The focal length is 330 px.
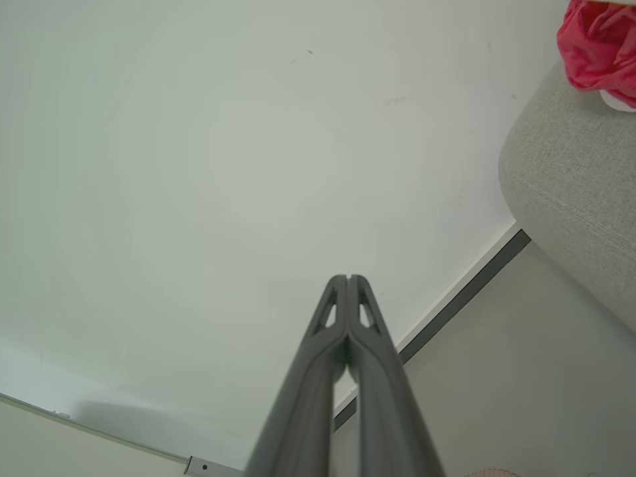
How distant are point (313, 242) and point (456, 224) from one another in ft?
1.038

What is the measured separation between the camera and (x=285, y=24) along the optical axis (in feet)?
1.796

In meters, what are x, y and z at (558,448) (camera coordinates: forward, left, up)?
(0.426, -0.365, -0.319)

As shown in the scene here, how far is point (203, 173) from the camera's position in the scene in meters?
0.661

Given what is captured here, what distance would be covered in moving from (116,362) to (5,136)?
586 mm

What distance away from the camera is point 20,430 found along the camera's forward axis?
663mm

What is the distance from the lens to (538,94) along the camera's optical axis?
13.95 inches

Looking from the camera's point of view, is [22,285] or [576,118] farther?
[22,285]

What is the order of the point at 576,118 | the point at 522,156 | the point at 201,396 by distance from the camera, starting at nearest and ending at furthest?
the point at 576,118, the point at 522,156, the point at 201,396

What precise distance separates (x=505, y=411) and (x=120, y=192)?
2.793 feet

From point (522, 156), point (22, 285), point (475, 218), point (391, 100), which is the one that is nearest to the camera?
point (522, 156)

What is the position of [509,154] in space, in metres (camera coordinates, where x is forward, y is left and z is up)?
(0.374, -0.228, 0.102)

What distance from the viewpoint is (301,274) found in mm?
756

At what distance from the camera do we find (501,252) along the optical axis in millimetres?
702

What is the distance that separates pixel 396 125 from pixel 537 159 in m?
0.331

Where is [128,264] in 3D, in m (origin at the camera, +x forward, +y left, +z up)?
(0.757, 0.424, -0.060)

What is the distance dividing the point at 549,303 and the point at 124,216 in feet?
2.850

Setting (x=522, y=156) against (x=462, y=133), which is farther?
(x=462, y=133)

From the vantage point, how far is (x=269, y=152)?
63.8cm

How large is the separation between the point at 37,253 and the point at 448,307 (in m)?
0.949

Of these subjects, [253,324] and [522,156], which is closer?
[522,156]

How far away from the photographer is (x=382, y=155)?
0.630m

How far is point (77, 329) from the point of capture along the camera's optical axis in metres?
0.847
